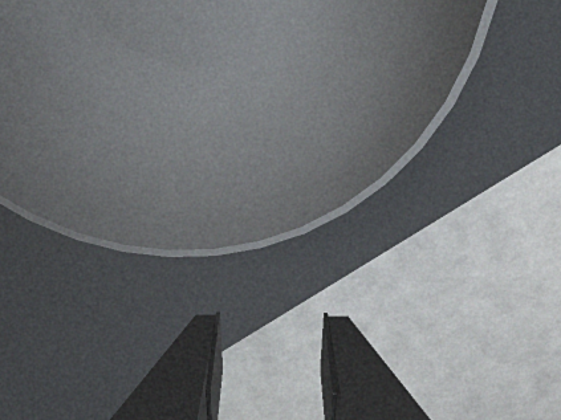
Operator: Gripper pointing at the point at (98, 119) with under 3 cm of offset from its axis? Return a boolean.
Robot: false
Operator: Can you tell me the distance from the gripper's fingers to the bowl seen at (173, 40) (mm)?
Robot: Something like 155 mm.
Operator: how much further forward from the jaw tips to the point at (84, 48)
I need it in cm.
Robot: Approx. 14.8 cm.
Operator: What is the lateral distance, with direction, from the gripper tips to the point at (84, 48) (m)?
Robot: Close to 0.070 m to the left.
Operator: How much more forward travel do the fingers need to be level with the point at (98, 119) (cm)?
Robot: It's 13.9 cm.
